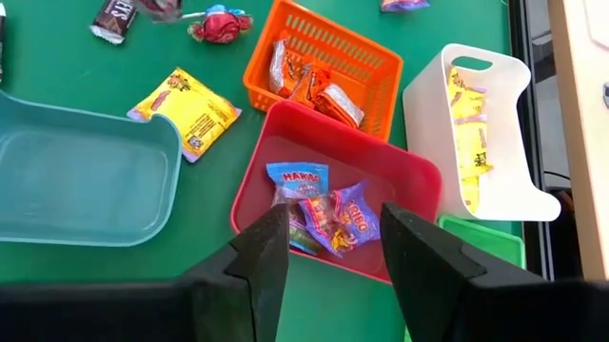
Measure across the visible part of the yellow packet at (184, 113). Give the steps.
True span ≈ 7.4 cm
Endpoints: (154, 90), (217, 137)
Span in the image = sqrt((217 - 154)^2 + (137 - 90)^2) = 79 px
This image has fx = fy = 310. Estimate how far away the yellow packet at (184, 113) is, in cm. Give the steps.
Distance = focal length * true span / span in the image = 310 * 7.4 / 79 = 29.0 cm
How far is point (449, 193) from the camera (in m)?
0.306
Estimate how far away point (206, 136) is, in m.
0.299
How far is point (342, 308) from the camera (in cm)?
30.9
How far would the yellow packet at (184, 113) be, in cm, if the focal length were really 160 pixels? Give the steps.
Distance = focal length * true span / span in the image = 160 * 7.4 / 79 = 15.0 cm
